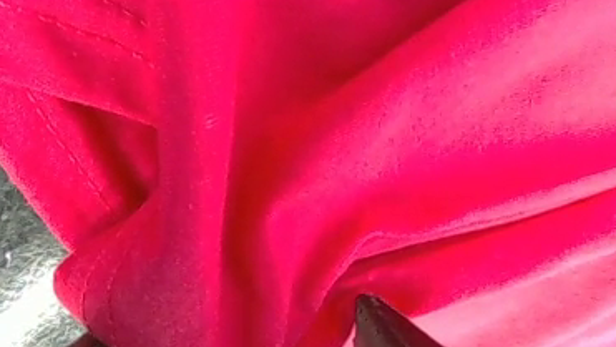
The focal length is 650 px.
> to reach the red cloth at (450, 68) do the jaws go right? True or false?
True
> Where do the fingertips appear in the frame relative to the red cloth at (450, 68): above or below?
Below
